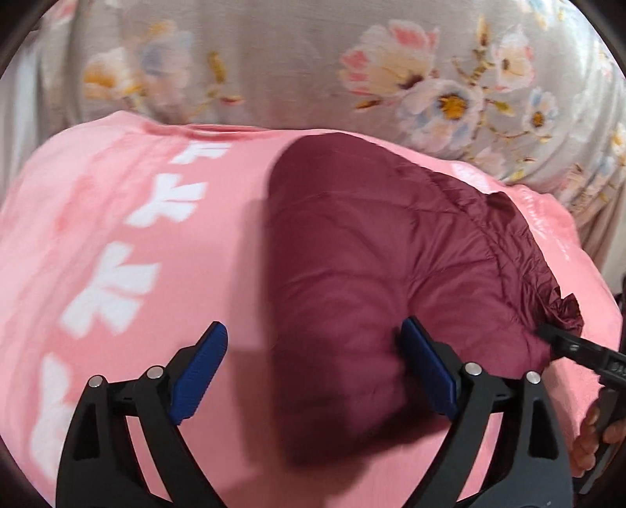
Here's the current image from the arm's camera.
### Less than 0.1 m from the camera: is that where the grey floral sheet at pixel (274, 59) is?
nope

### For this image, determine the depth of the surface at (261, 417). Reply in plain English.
The camera is 0.124 m from the surface at (261, 417).

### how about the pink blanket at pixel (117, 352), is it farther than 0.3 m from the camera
nope

